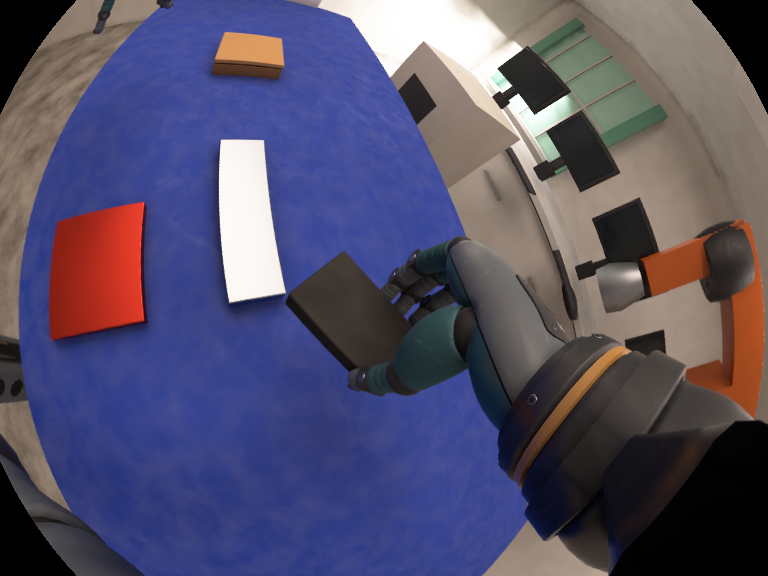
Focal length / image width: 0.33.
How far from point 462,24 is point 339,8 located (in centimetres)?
182.2

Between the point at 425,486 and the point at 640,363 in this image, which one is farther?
the point at 425,486

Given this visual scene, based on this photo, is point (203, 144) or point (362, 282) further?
point (203, 144)

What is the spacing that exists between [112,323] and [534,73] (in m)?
2.475

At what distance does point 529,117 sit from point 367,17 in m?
2.632

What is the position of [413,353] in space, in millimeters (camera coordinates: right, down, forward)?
(13, 28, 106)

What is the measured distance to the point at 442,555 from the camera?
311 millimetres

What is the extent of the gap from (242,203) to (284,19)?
911mm

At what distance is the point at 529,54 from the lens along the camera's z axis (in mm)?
1161

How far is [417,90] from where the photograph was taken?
3.053ft

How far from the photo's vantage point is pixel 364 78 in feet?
1.958

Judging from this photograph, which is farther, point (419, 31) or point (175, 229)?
point (419, 31)

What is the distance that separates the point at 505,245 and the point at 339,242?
5.630ft

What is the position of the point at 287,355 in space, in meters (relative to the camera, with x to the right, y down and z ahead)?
(-0.123, 0.086, 0.301)

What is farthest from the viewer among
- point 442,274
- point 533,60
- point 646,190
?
point 646,190

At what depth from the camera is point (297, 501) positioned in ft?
0.785

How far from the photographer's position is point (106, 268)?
0.562 feet

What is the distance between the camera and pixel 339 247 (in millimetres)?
390

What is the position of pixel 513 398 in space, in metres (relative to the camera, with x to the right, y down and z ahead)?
(0.039, 0.033, 0.065)

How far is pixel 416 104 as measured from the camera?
0.957 m

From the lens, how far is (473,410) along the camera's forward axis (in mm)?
461

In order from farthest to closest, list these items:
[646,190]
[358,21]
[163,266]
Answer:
[358,21] > [646,190] > [163,266]

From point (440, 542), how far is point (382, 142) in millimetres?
895
